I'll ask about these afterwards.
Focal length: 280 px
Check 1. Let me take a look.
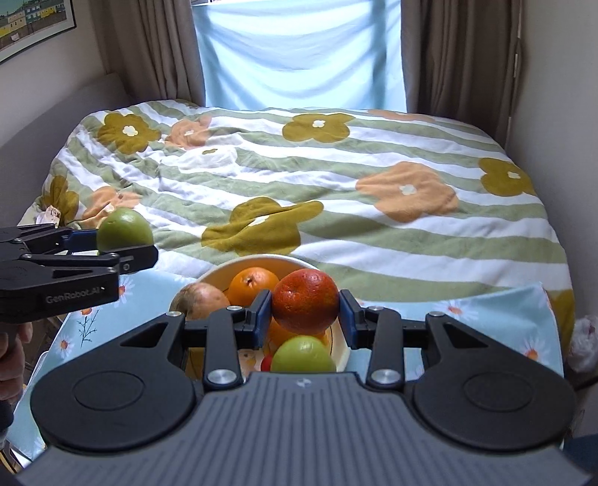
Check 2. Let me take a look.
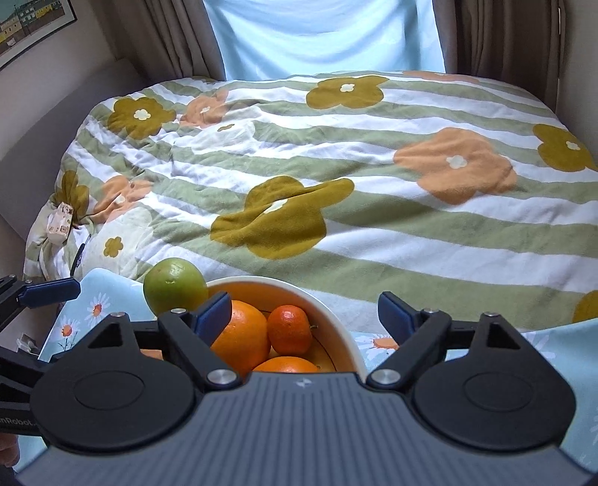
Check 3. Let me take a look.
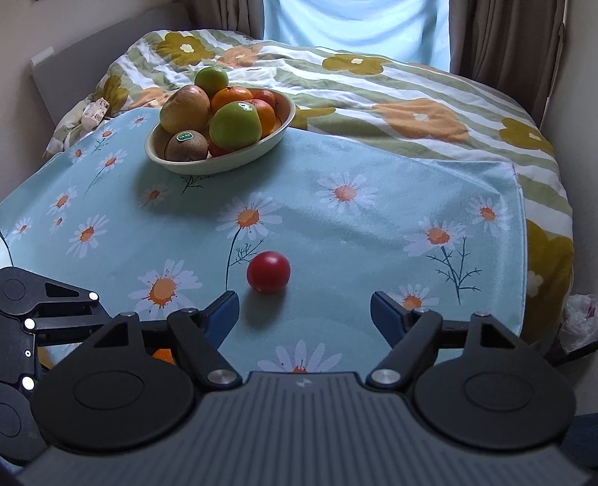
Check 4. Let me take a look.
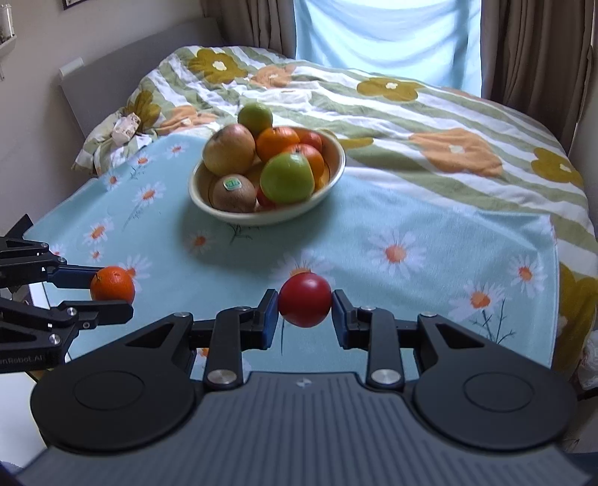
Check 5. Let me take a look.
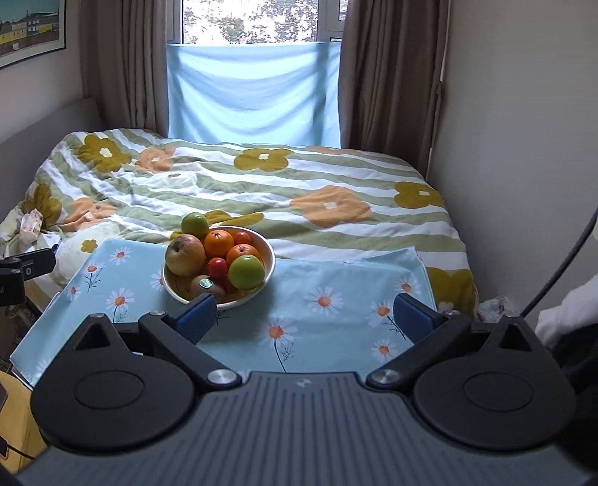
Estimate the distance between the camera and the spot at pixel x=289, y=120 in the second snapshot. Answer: 80.5 centimeters
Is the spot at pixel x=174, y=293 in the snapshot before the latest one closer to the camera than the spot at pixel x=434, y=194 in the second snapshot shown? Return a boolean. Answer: true
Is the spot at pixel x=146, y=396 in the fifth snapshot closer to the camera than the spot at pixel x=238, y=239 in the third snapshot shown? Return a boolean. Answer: true
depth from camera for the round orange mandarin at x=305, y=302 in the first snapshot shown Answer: 12.3 centimeters
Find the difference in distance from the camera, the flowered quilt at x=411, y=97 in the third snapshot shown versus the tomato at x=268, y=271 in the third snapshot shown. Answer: 59.8 centimeters
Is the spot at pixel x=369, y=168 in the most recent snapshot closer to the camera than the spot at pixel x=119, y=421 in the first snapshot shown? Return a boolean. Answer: false
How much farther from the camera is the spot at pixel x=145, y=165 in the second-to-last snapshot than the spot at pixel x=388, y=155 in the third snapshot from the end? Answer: 14.8 centimeters
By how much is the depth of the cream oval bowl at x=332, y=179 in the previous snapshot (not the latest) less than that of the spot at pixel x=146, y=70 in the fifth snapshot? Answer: 99.0 centimeters
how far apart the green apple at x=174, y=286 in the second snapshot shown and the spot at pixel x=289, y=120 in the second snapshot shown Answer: 72.5 centimeters
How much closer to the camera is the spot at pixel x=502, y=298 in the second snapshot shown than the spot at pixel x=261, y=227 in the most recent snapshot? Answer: 52.0 centimeters
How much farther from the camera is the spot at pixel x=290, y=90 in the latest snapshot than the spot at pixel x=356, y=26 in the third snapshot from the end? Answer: 30.7 centimeters
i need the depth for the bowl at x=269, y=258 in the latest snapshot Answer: 48.9 centimeters
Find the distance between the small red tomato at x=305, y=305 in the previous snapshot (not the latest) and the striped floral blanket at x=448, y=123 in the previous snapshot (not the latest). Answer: 90.3 centimeters
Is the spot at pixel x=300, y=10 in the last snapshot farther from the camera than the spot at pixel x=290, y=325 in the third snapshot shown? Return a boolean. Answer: true
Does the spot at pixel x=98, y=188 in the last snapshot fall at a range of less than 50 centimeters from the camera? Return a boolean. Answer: false
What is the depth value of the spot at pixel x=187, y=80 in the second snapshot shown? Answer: 122.9 centimeters
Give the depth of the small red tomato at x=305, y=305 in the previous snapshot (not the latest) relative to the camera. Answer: 13.2 centimeters
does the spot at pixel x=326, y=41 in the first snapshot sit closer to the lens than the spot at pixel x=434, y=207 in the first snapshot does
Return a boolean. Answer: false
